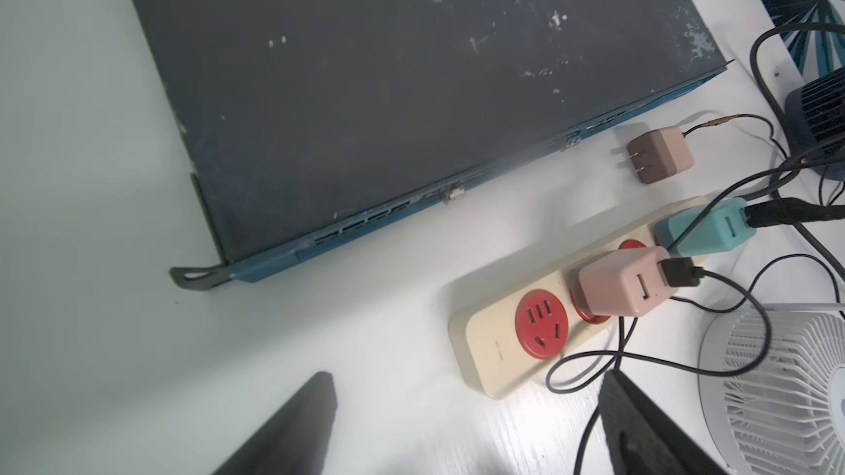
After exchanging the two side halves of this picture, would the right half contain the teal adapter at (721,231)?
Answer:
no
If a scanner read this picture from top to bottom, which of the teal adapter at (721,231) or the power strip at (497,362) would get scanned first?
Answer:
the teal adapter
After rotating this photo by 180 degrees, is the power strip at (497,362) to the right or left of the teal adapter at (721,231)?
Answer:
right
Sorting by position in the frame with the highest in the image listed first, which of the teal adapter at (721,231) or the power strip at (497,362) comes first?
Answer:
the teal adapter
